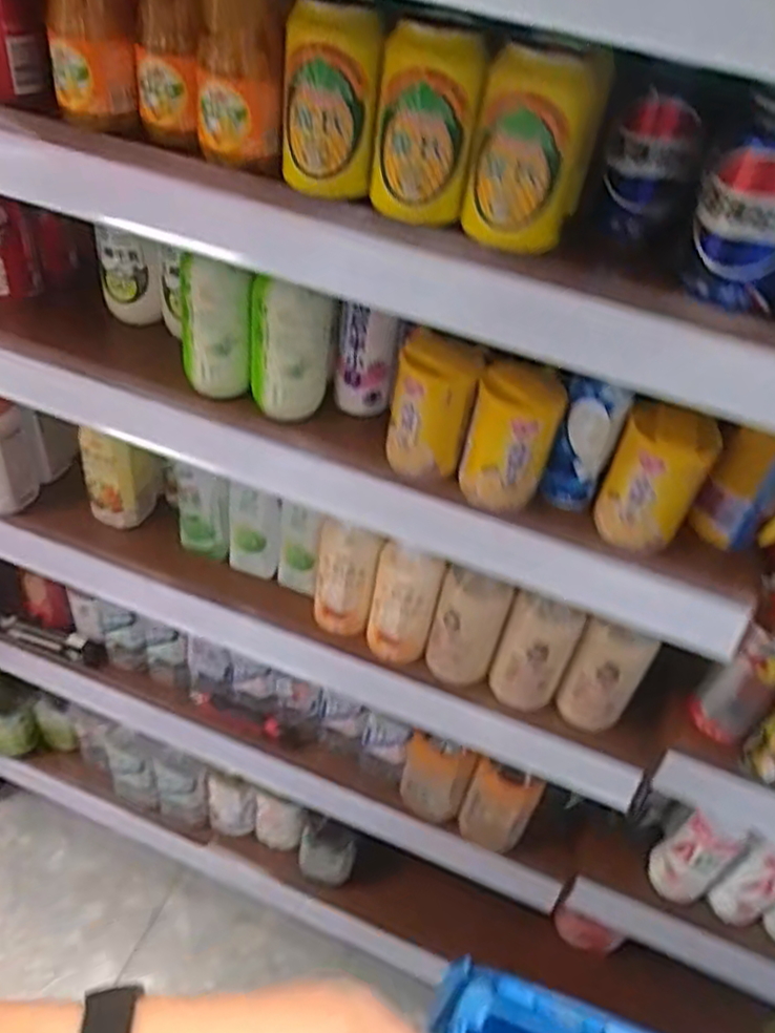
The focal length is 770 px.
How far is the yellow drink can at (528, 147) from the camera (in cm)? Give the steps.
Edges: (558, 46), (506, 252)
Physical span ≈ 12.9 cm
Span in the image = √((558 − 506)² + (252 − 46)²) = 212 px
Distance = focal length × physical span / span in the image = 770 × 12.9 / 212 = 46.9 cm
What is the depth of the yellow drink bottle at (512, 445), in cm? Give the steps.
Edges: (530, 363), (495, 512)
Physical span ≈ 11.9 cm
Span in the image = √((530 − 495)² + (512 − 363)²) = 153 px
Distance = focal length × physical span / span in the image = 770 × 11.9 / 153 = 59.9 cm
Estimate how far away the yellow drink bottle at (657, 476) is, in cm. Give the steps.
Edges: (685, 409), (629, 551)
Physical span ≈ 11.4 cm
Span in the image = √((685 − 629)² + (551 − 409)²) = 153 px
Distance = focal length × physical span / span in the image = 770 × 11.4 / 153 = 57.4 cm
